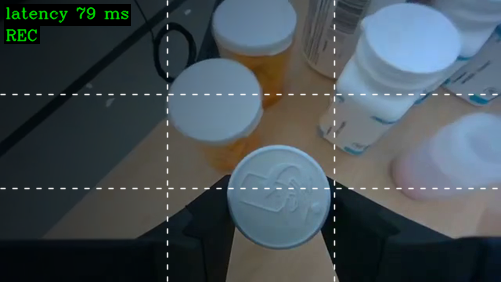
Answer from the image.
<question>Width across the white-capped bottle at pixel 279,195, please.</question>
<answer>Roughly 33 mm.</answer>
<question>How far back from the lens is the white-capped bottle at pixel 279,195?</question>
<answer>Roughly 79 mm.</answer>
